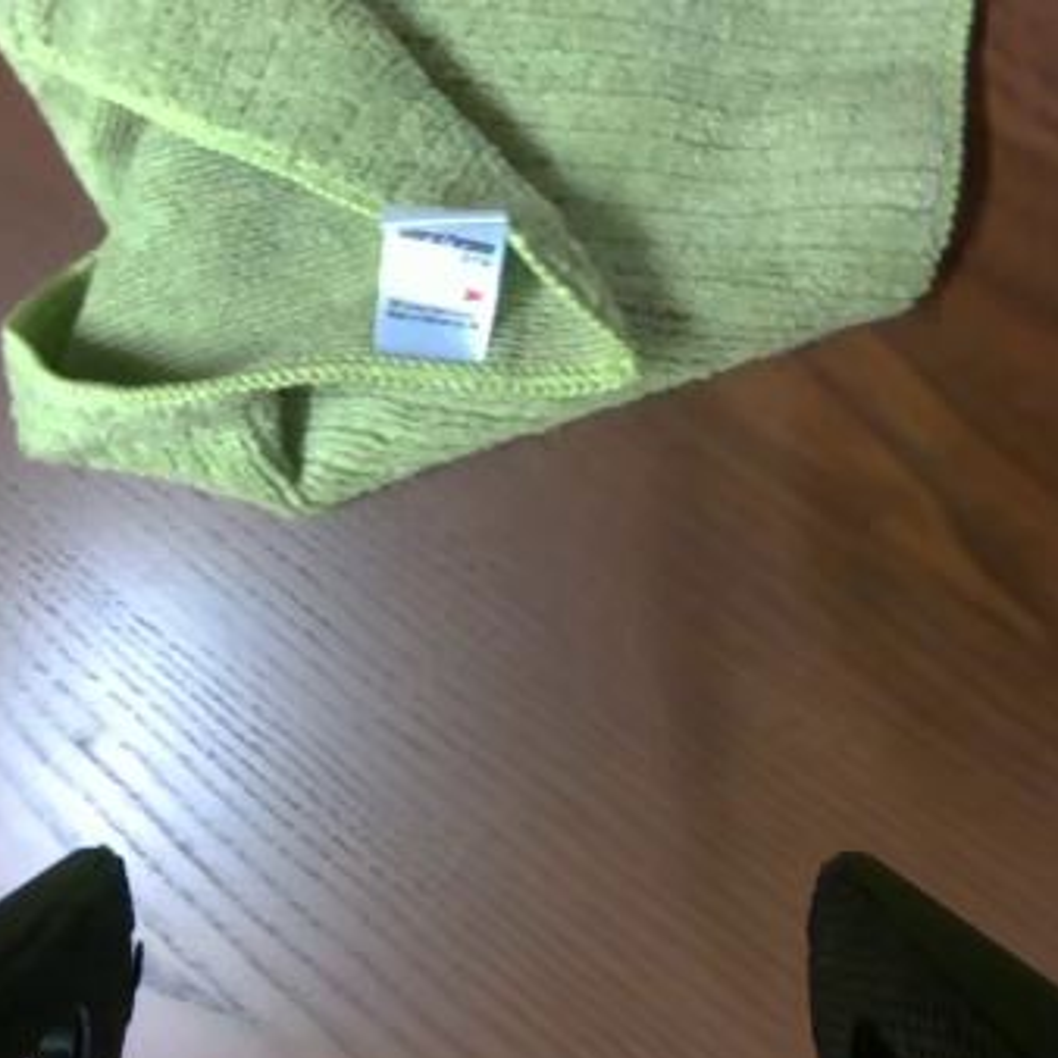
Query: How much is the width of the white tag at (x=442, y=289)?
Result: 2.3 centimetres
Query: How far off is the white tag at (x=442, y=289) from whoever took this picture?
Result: 19.3 centimetres
